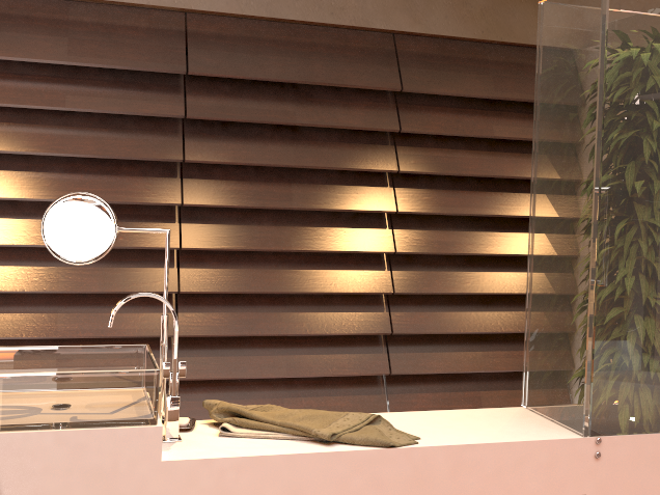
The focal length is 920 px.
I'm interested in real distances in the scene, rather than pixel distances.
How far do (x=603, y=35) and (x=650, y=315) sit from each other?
0.75 m

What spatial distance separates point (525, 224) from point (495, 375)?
2.50 ft

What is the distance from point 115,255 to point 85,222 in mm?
1702

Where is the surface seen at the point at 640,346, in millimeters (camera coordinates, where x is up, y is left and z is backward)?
(-263, -827, -2411)

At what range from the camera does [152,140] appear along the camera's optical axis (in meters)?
4.00

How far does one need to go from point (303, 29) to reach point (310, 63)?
19 centimetres

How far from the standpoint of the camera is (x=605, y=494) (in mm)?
2414

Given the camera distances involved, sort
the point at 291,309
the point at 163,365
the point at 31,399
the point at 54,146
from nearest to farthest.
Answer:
1. the point at 31,399
2. the point at 163,365
3. the point at 54,146
4. the point at 291,309

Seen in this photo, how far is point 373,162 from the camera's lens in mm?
4243

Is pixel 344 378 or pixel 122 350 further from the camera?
pixel 344 378

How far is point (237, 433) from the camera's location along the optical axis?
2317 millimetres

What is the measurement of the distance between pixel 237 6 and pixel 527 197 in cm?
167

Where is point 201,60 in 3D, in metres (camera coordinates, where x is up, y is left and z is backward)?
(0.81, 0.56, -4.03)

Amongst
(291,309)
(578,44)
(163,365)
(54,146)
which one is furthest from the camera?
(291,309)

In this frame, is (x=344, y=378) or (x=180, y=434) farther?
(x=344, y=378)

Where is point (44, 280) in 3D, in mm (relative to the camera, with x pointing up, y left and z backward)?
(-135, 1179, -3914)

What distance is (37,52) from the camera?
3.84 m

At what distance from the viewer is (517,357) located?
452 cm

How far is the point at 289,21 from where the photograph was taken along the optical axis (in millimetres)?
4210

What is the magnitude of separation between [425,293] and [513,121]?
3.11ft

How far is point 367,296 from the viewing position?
436cm

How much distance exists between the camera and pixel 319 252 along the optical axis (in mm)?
4289

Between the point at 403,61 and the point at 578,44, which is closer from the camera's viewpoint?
the point at 578,44
